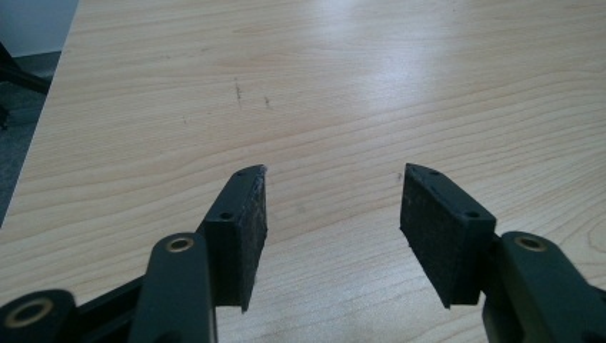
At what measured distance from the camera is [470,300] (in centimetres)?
7.7

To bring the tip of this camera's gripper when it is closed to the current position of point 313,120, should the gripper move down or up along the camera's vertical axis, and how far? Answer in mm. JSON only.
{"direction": "up", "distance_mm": 45}

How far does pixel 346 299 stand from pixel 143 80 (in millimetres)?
237

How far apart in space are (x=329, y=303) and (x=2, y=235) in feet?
0.610

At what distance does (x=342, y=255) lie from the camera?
0.166 metres

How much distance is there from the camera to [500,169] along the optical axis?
0.661ft

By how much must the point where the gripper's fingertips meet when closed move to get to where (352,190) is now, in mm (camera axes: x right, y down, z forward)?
(20, 5, 78)

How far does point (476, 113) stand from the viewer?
0.235 metres

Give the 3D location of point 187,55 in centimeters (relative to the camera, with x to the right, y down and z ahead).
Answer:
(-10.7, -10.8, 28.6)

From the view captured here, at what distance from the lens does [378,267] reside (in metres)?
0.161

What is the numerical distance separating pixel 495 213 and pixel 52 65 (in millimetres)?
1573

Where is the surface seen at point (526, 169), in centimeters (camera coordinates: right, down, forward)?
(14.6, -0.1, 20.1)

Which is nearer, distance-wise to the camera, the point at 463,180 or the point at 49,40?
the point at 463,180

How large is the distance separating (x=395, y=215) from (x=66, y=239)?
0.610ft

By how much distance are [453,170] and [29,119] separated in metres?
1.391

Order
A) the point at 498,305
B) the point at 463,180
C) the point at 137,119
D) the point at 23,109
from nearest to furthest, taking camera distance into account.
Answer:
the point at 498,305 < the point at 463,180 < the point at 137,119 < the point at 23,109

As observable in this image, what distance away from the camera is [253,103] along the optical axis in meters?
0.243

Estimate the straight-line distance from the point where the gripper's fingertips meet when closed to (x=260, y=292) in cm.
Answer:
7.3

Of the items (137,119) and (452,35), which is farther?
(452,35)

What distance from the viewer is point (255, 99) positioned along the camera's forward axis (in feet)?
0.807

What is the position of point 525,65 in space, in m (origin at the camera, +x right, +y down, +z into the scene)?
(0.198, -0.095, 0.275)

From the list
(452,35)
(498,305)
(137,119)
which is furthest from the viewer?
(452,35)

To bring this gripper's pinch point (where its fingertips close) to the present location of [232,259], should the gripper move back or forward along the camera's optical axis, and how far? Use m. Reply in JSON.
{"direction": "back", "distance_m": 0.037}

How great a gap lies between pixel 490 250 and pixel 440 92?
20.9 cm

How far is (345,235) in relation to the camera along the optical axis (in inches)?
6.81

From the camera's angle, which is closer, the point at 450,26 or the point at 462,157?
the point at 462,157

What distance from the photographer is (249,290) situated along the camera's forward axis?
0.279ft
